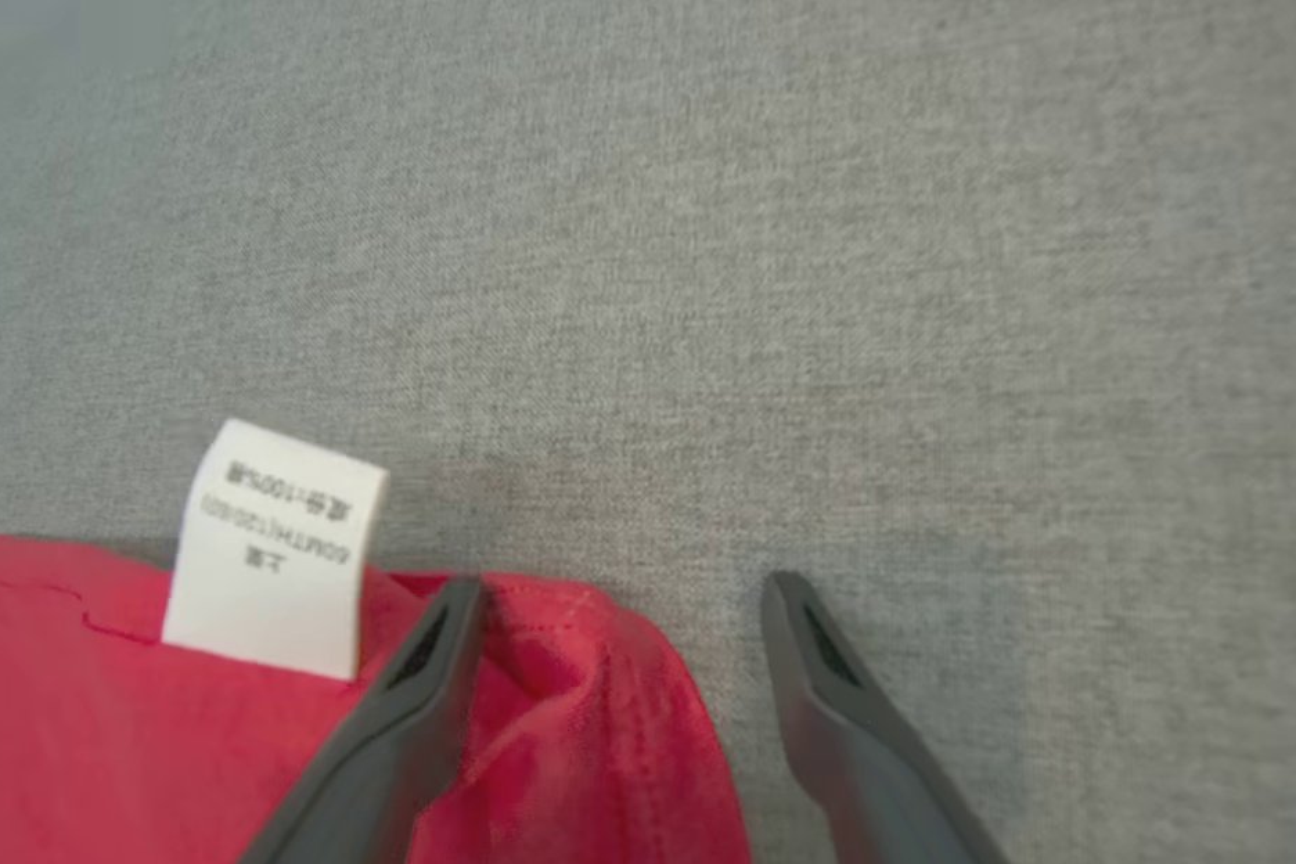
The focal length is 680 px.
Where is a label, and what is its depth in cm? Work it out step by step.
Position in the image: (276, 546)
Edge pixels: (181, 527), (364, 564)
Span in the image = √((364 - 181)² + (564 - 527)²) = 187 px
Real span ≈ 2.4 cm
Distance = focal length × real span / span in the image = 680 × 2.4 / 187 = 8.7 cm
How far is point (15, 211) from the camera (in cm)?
19.8
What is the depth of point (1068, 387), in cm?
8.7
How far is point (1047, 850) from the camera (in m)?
0.079
